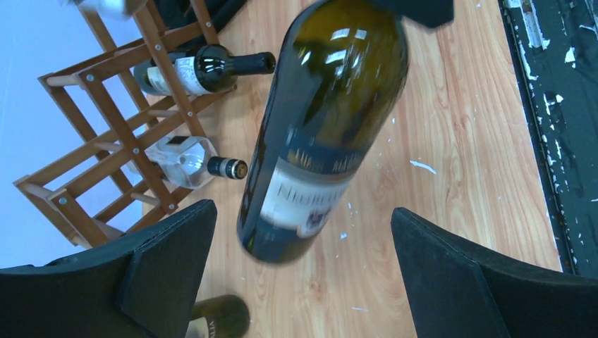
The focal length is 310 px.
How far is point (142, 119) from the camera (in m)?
0.533
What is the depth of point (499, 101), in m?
0.334
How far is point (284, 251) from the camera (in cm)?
25.0
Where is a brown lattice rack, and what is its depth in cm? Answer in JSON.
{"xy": [117, 147], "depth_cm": 43.9}
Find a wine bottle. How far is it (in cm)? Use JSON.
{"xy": [343, 61], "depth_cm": 15.9}
